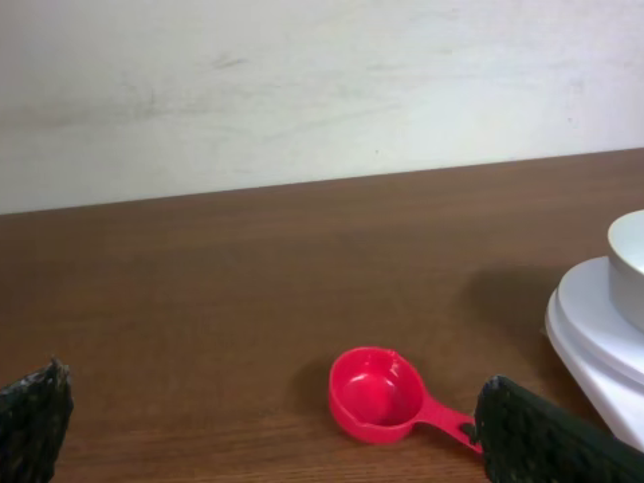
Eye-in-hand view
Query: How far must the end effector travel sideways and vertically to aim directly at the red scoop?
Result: Right by 6.5 centimeters; down by 14.6 centimeters
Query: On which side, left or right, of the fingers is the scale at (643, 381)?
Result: Right
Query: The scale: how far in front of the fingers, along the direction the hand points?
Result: 11.9 centimeters
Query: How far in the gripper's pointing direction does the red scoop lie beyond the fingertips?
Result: 14.0 centimeters
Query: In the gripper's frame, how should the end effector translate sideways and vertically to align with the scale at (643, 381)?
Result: Right by 21.1 centimeters; down by 11.1 centimeters
